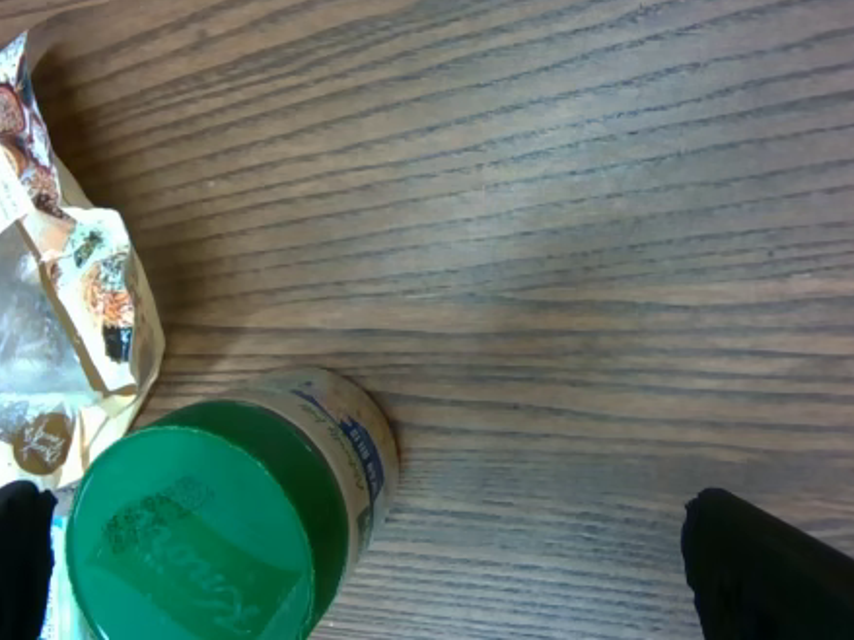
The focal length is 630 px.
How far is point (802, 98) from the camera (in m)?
0.183
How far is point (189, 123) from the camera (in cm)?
23.3
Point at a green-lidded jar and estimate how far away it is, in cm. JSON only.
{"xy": [230, 502], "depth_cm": 14.3}
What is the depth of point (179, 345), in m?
0.238
